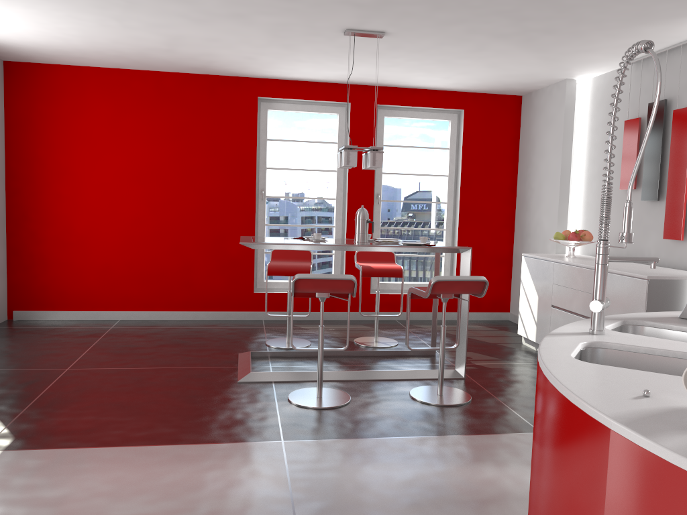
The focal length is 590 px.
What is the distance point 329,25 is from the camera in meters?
4.38

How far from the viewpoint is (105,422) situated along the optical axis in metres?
3.40

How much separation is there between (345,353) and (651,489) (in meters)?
4.06

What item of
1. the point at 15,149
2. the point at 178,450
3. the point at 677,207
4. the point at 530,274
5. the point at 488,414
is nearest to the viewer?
the point at 178,450

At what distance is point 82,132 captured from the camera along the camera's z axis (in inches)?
239

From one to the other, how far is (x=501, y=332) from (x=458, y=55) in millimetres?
2866

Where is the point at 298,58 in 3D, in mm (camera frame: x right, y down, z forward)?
(-405, -1811, 5397)

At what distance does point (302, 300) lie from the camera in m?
6.60

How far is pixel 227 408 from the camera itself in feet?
12.1

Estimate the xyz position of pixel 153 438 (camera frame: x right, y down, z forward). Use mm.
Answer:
(-1015, 972, 3188)

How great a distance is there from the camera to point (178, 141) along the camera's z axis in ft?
20.4

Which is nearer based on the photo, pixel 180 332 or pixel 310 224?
pixel 180 332

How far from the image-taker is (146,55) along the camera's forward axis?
548 centimetres

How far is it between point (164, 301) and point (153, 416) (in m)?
2.99

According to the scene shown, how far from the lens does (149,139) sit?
6181 millimetres

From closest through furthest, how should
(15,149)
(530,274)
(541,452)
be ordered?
(541,452), (530,274), (15,149)

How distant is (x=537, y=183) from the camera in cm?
642

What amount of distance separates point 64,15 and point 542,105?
4610 mm

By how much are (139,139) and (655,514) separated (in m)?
6.01

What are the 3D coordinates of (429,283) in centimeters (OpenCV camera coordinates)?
(54, 16, 376)

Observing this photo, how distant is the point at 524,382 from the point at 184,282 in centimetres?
367

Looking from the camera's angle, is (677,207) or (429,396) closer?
(429,396)

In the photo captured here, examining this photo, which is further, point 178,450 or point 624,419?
point 178,450
